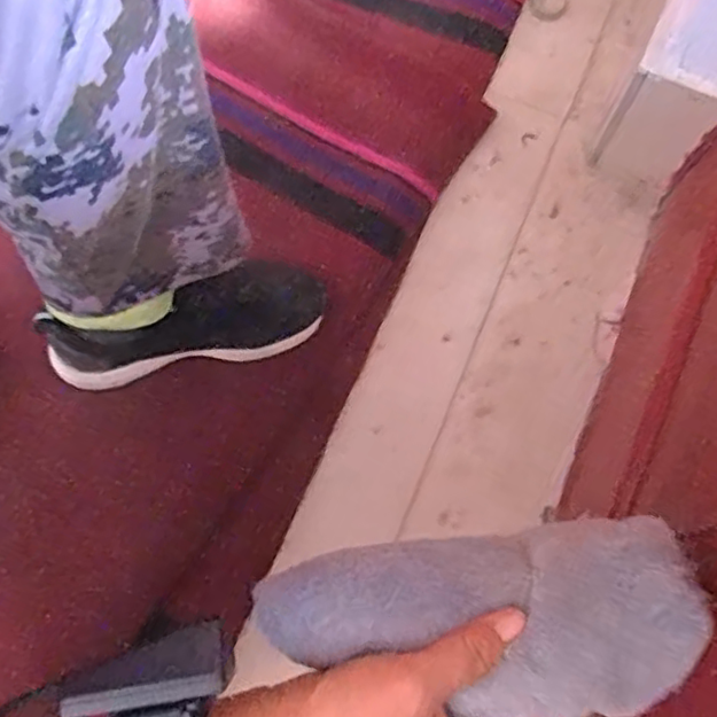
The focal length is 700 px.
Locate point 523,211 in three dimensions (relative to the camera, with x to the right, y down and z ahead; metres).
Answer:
(0.188, -0.167, 0.793)

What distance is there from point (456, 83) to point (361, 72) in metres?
0.112

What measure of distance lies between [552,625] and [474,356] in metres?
0.436

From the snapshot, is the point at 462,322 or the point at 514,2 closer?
the point at 462,322

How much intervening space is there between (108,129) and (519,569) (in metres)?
0.296

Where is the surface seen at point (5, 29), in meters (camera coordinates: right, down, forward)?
(-0.134, -0.124, 0.264)

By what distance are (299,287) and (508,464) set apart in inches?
10.79

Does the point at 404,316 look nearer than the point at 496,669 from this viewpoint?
No

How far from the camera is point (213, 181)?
1.539ft

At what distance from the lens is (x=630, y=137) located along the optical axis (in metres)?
0.752

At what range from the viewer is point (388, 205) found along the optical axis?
75.8cm

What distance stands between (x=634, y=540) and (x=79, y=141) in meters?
0.332

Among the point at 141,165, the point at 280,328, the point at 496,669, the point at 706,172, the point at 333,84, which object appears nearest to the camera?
the point at 496,669

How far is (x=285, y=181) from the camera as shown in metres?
0.772

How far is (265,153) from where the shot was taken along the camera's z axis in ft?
2.554

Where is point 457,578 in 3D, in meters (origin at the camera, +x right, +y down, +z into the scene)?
(0.048, 0.108, 0.340)

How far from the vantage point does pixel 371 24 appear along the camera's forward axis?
83.1 cm

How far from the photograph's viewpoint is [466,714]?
0.328 m

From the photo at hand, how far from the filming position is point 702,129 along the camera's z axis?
69.3 centimetres

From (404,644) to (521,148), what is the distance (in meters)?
0.642

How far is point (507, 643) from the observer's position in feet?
1.054

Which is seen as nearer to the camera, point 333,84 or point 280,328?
point 280,328

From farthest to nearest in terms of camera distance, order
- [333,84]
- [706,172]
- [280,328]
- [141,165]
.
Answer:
[333,84] > [706,172] > [280,328] > [141,165]
